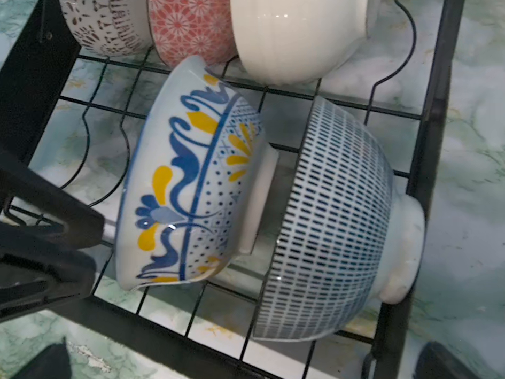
> Could you tell me the width of the blue-yellow bowl at [188, 180]?
2.1 inches
